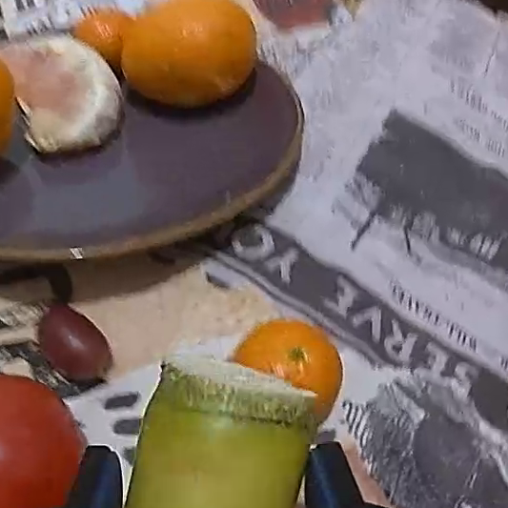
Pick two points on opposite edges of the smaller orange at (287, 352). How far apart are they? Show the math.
True span ≈ 3.1 cm
Edges: (253, 329), (340, 387)
Apparent span = √((340 - 253)² + (387 - 329)²) = 105 px
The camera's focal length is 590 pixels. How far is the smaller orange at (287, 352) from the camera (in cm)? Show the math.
Distance from the camera = focal length × true span / apparent span = 590 × 3.1 / 105 = 17.4 cm
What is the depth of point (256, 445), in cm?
10.5
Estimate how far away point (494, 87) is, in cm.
30.6
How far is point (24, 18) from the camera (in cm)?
32.4
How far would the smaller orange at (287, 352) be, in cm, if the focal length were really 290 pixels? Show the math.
Distance from the camera = focal length × true span / apparent span = 290 × 3.1 / 105 = 8.6 cm
